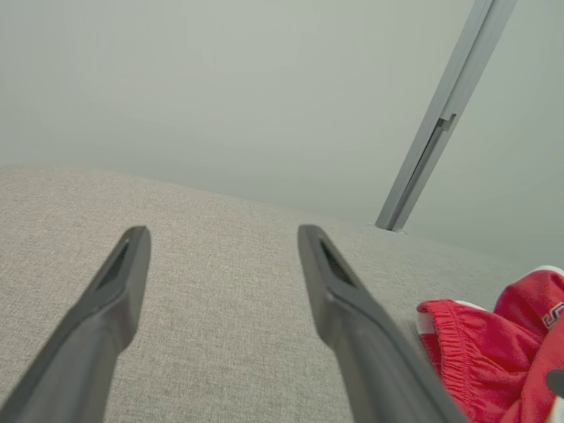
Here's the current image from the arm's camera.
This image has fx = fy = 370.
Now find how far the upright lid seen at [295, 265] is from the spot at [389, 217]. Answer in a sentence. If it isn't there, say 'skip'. skip
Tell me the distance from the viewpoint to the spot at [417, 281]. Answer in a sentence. It's about 40.1 cm away.
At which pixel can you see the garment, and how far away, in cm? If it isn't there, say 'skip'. [513, 345], 27.1 cm
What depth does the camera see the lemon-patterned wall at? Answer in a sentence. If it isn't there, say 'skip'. skip
